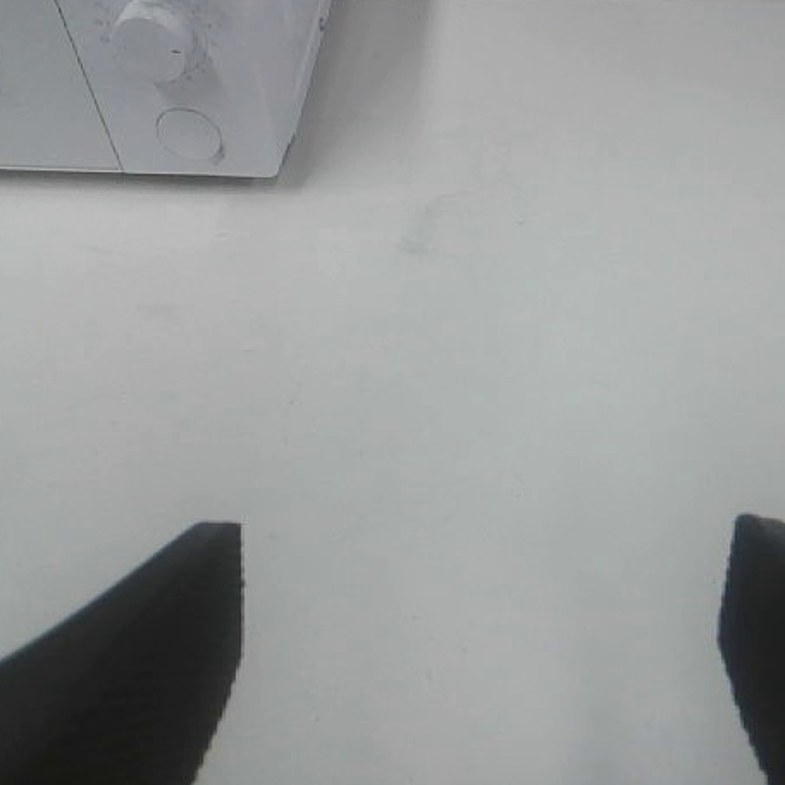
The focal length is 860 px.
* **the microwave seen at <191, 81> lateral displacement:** 14.5 cm left
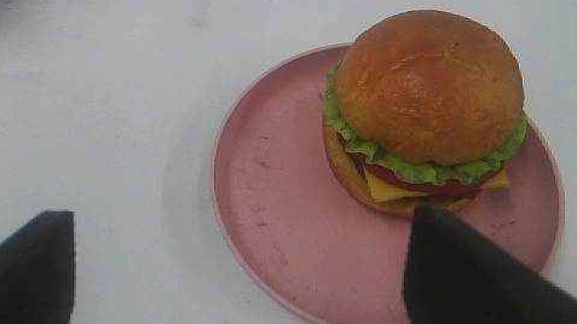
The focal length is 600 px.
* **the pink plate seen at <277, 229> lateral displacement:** 2.7 cm right
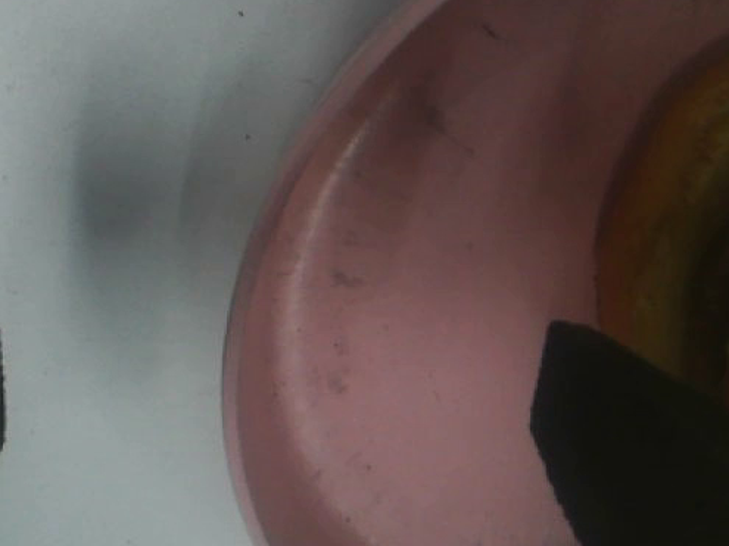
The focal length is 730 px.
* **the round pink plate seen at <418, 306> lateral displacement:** 3.1 cm right
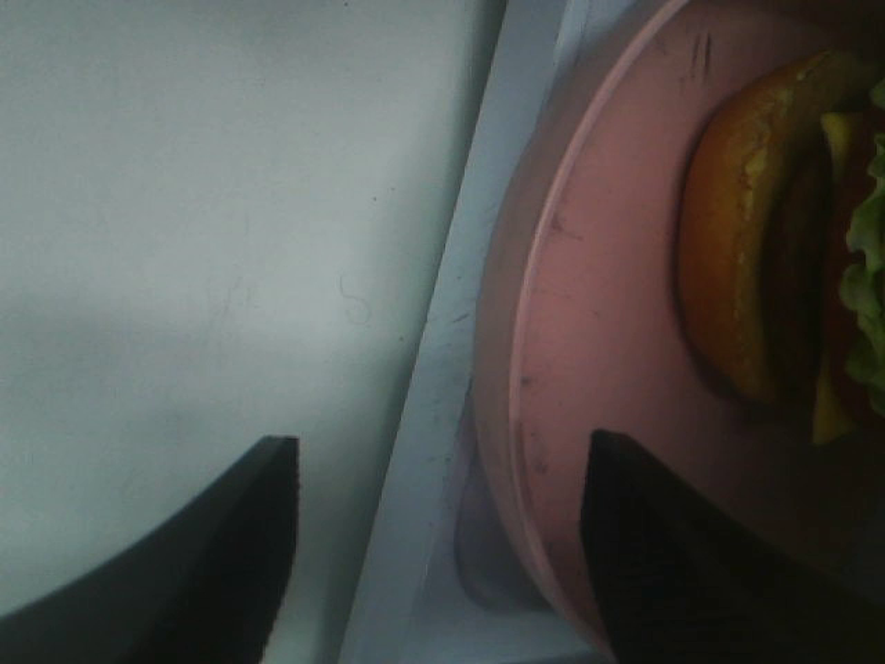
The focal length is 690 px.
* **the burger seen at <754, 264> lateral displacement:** 9.2 cm right
